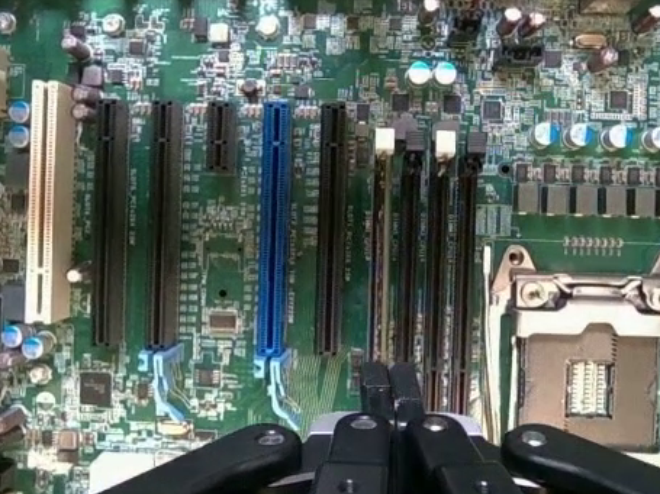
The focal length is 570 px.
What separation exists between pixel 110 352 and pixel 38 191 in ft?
0.211

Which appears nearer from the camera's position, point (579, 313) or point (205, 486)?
point (205, 486)

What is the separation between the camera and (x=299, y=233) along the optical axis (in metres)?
0.211

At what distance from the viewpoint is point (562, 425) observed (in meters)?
0.207

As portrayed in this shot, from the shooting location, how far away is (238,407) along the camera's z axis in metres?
0.215

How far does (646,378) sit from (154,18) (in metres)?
0.224

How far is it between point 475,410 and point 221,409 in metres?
0.093

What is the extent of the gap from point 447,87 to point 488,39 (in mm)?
23

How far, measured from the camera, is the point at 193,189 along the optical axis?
21.2 centimetres

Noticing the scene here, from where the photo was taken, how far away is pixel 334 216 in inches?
7.93

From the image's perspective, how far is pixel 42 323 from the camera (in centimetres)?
21.6

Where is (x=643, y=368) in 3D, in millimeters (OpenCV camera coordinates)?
(113, 44, 205)

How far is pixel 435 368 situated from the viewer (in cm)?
20.8

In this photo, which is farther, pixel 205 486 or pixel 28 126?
pixel 28 126

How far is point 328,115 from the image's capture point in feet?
0.655

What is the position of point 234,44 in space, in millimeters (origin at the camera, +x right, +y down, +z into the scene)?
(-36, -76, 209)

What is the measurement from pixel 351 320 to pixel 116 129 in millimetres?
110

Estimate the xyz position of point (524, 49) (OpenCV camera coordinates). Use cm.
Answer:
(6.8, -6.9, 19.5)

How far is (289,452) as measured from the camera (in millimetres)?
102

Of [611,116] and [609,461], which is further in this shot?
[611,116]

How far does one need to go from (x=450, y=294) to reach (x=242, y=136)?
96mm
